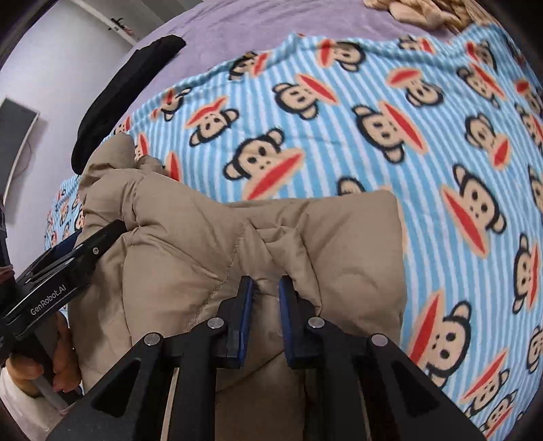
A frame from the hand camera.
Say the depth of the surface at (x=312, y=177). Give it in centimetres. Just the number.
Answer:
17.8
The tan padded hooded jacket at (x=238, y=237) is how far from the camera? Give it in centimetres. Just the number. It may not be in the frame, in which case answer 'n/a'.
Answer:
12.6
